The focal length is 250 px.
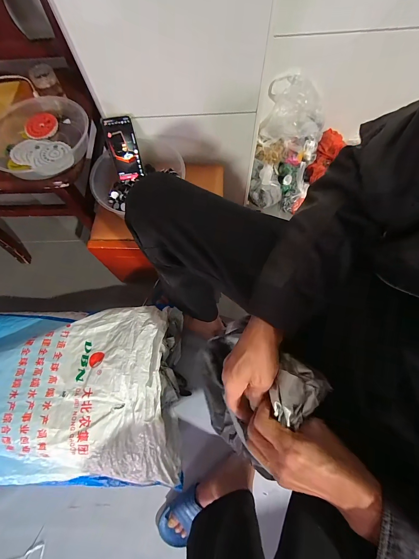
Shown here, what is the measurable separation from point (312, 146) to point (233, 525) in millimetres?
1125

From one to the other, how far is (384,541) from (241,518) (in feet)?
1.177

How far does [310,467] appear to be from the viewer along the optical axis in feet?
0.885

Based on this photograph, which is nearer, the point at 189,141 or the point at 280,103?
the point at 189,141

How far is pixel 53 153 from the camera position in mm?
562

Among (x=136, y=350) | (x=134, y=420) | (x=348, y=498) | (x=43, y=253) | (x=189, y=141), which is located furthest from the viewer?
(x=43, y=253)

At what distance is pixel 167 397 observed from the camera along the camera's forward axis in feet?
2.165

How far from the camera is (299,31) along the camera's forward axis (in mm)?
705

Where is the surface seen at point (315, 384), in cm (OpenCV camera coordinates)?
(13.5, 13.3, 32.0)

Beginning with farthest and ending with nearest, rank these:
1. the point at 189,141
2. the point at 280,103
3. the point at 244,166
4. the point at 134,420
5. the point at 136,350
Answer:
the point at 280,103
the point at 244,166
the point at 189,141
the point at 136,350
the point at 134,420

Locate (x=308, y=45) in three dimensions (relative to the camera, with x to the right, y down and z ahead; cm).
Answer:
(29.1, -69.0, 74.1)

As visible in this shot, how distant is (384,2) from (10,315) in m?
1.338

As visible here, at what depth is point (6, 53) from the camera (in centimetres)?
65.1

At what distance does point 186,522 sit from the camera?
0.626 meters

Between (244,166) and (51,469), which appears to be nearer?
(51,469)

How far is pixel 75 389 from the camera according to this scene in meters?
0.560

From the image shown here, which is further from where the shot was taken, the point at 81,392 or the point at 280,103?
the point at 280,103

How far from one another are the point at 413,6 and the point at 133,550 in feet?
5.337

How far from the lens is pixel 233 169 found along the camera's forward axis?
0.793 metres

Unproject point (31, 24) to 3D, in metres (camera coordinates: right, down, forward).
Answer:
(-0.462, -0.661, 0.651)

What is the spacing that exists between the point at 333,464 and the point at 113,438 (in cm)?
45.3

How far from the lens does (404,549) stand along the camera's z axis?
23.3 cm

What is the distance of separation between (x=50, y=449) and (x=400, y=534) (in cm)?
59.8
